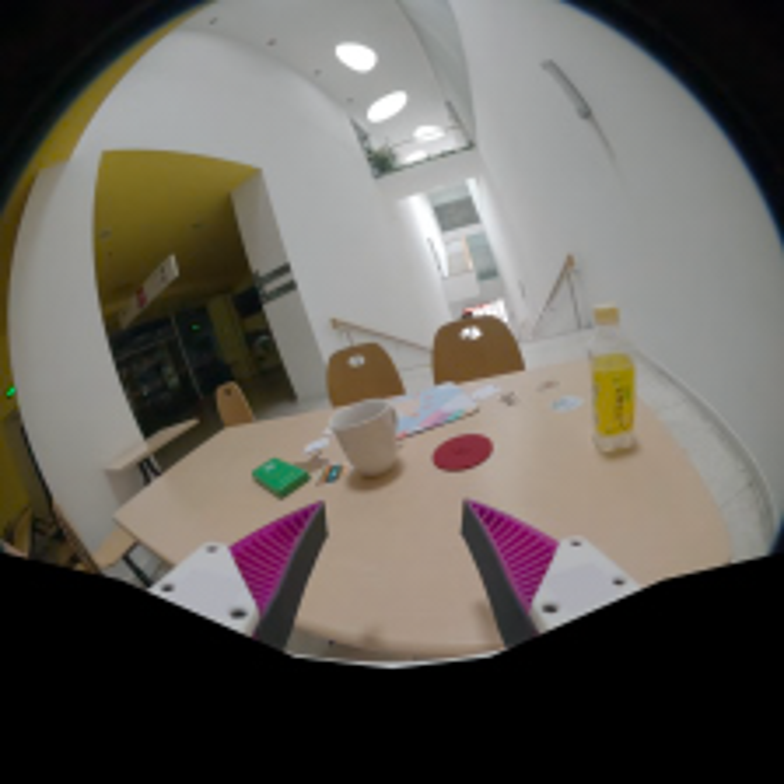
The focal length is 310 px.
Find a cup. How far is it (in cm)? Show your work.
Pixel: (365, 439)
Edges: (337, 437), (393, 437)
Apparent size = 393 − 337 = 56 px
Physical size ≈ 7.9 cm
Depth = focal length × physical size ÷ apparent size = 310 × 7.9 ÷ 56 = 43.7 cm
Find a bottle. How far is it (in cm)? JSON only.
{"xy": [614, 383], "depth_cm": 27.0}
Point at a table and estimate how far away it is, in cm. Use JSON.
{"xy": [386, 526], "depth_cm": 33.6}
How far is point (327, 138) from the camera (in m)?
3.991
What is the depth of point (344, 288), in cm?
430.9
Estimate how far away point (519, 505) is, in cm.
29.6
